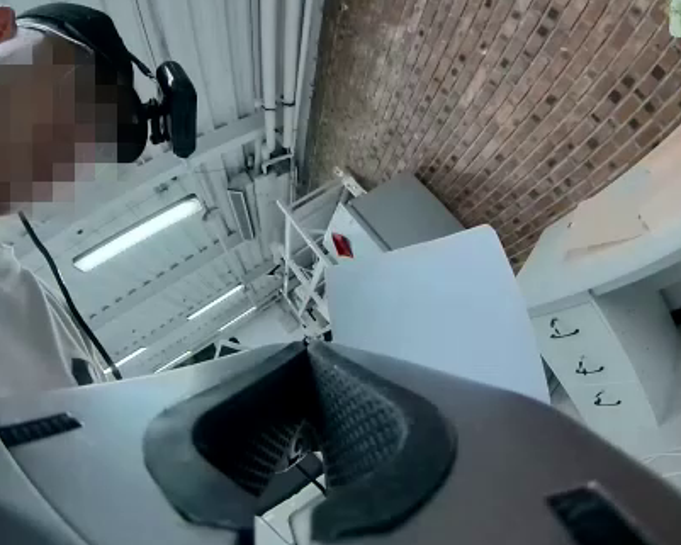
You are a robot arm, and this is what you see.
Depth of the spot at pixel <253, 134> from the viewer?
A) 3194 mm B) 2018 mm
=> B
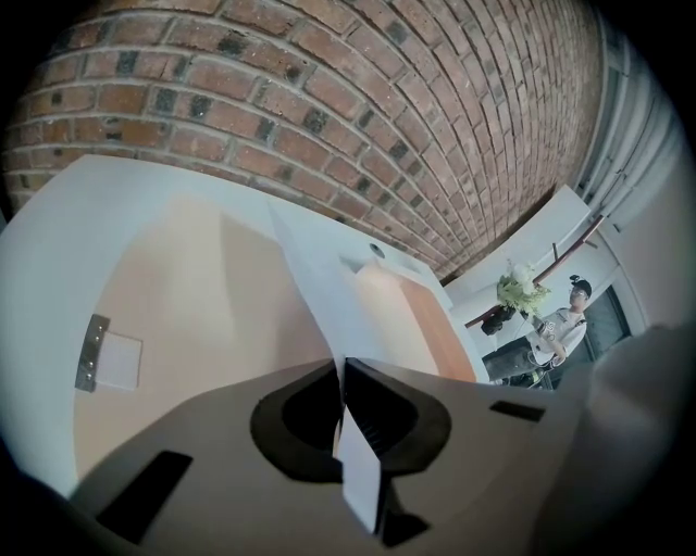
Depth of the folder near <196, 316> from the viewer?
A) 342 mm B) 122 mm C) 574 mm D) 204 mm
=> B
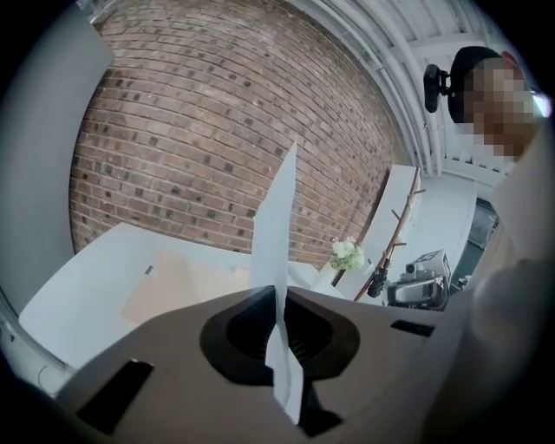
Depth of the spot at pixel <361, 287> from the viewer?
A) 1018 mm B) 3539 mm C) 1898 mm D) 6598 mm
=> A
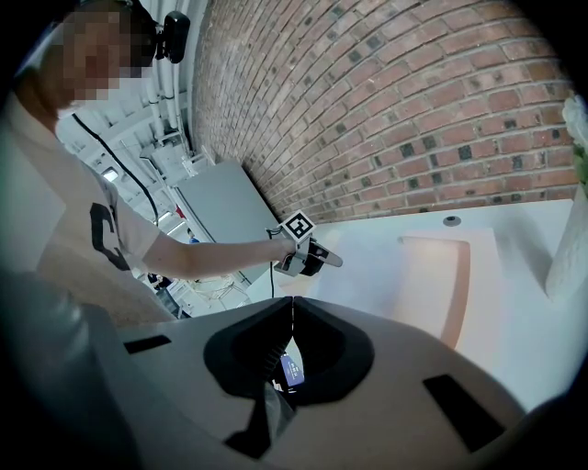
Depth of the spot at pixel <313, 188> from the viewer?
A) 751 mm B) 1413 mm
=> A
